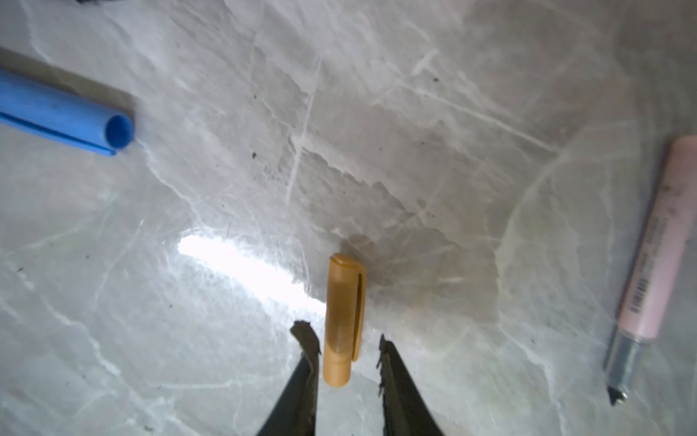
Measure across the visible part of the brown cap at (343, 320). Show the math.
Actual size ≈ 1.7 cm
Edges: (325, 320), (363, 322)
Apparent size = sqrt((363 - 325)^2 + (322 - 320)^2) = 38 px
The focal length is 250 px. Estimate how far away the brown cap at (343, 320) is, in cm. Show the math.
Depth = focal length * actual size / apparent size = 250 * 1.7 / 38 = 11.2 cm
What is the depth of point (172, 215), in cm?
10.2
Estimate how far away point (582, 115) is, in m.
0.10
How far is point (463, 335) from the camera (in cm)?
12.0
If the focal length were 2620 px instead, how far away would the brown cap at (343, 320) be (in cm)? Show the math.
Depth = focal length * actual size / apparent size = 2620 * 1.7 / 38 = 117.2 cm
